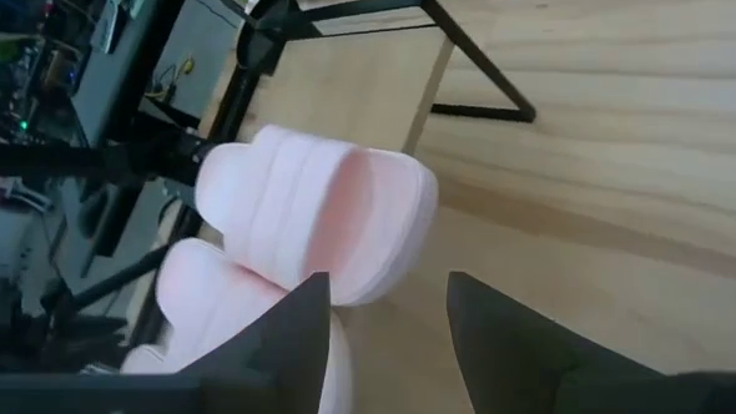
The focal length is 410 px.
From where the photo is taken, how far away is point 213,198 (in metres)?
0.33

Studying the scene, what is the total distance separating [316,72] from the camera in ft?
1.18

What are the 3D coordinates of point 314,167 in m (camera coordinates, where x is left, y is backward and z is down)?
(0.030, -0.227, -0.022)

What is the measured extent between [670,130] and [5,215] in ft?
19.52

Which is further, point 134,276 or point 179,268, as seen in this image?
point 134,276

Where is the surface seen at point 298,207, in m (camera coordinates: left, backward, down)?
(0.039, -0.227, 0.000)

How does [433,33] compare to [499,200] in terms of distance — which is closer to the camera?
[433,33]

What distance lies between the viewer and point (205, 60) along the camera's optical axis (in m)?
3.22

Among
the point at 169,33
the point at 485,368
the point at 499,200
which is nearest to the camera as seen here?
the point at 485,368

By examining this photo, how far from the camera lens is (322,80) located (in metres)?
0.35

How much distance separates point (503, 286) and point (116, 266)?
96.6 centimetres

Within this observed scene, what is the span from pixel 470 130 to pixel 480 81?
53mm

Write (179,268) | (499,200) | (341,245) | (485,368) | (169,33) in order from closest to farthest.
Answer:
(485,368) < (341,245) < (179,268) < (499,200) < (169,33)

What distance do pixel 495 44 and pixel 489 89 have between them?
0.05m

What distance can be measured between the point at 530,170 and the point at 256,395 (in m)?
0.35

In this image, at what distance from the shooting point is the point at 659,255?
0.909ft

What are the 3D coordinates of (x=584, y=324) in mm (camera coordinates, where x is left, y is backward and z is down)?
(-157, -294, 85)

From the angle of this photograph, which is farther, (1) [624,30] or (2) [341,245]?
(1) [624,30]

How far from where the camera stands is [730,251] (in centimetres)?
25.4

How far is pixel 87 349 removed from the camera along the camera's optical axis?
0.47 metres

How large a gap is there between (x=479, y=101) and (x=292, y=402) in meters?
0.40

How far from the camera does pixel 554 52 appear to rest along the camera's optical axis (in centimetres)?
37.3

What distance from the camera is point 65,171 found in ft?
1.93
